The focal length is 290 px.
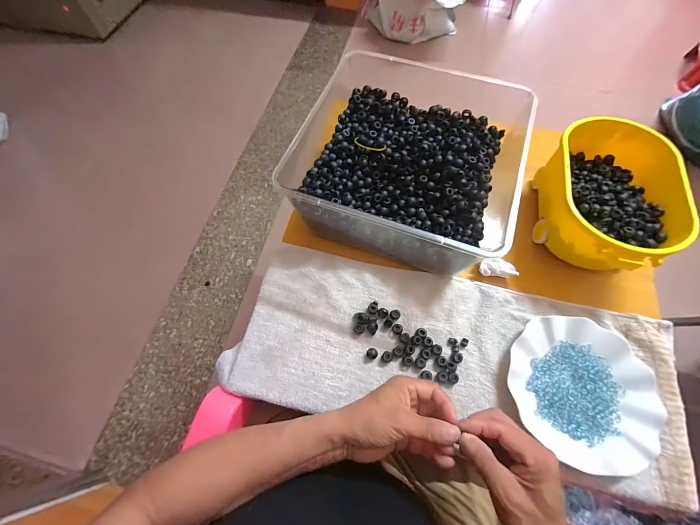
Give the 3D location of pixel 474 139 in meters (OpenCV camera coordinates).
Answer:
(0.201, -0.199, 0.474)

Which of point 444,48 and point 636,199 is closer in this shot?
point 636,199

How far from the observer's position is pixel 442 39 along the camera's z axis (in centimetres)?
152.2

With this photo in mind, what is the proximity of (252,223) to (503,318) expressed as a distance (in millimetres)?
899

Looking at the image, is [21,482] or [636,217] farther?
[21,482]

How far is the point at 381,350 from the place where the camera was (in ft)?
1.384

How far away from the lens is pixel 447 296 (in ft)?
1.478

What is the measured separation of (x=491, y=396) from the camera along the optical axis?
1.294 feet

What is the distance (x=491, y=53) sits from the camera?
60.69 inches

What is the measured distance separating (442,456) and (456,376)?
112 millimetres

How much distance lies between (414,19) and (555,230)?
1.546 meters

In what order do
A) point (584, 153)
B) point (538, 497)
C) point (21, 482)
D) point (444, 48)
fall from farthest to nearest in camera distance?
point (444, 48) → point (21, 482) → point (584, 153) → point (538, 497)

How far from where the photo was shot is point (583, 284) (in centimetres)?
49.2

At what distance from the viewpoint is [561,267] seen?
19.98 inches

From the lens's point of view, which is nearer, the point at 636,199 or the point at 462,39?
the point at 636,199

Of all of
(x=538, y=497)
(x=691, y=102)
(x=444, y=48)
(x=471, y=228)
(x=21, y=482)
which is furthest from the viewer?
(x=444, y=48)

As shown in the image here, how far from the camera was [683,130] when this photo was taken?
1.122 m

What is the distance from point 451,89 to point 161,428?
64.64 inches

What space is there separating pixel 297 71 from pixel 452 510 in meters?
1.705

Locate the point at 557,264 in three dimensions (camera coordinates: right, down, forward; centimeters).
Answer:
(36.0, 0.3, 51.0)

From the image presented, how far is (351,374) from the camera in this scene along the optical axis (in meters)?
0.410

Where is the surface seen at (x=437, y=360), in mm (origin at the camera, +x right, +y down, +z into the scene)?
(122, 136, 408)

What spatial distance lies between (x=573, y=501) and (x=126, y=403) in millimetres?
1165
